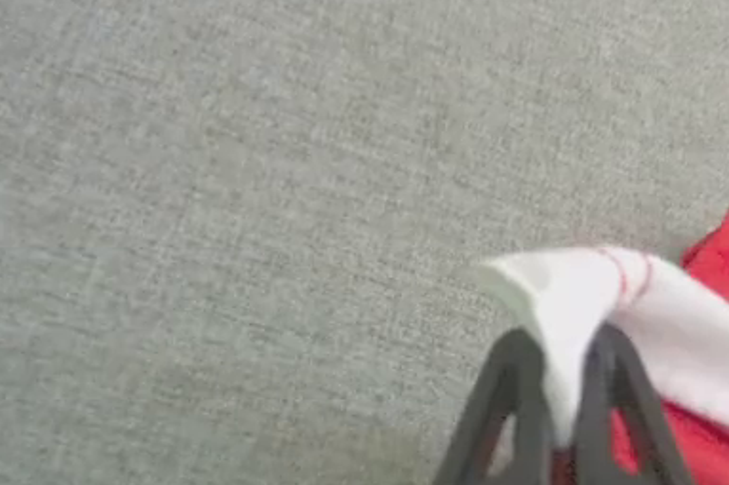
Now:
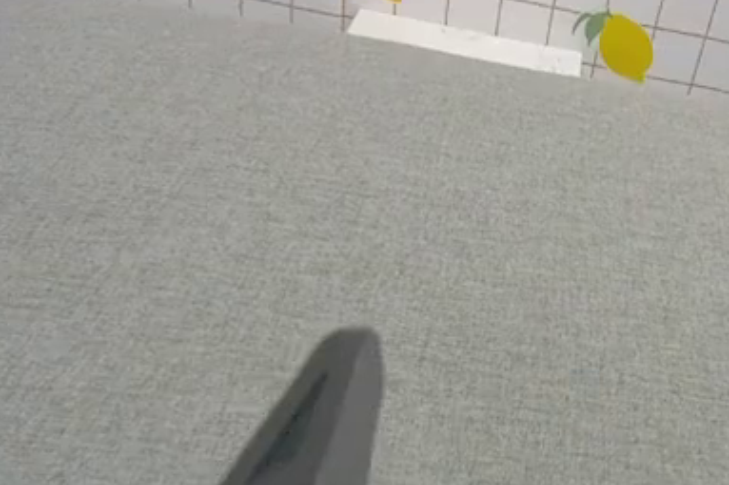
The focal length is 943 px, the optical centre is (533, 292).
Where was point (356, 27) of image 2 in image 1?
out of view
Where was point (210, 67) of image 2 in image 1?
out of view
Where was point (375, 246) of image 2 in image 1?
out of view
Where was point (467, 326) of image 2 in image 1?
out of view
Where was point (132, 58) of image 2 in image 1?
out of view
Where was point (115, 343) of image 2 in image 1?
out of view
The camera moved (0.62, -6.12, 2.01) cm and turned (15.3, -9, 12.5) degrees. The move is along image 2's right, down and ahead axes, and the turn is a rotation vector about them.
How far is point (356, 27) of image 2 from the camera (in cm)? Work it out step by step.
In image 1: out of view, so can't triangulate
Estimated depth ≈ 80.8 cm
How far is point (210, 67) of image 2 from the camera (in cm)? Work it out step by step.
In image 1: out of view, so can't triangulate
Estimated depth ≈ 34.1 cm
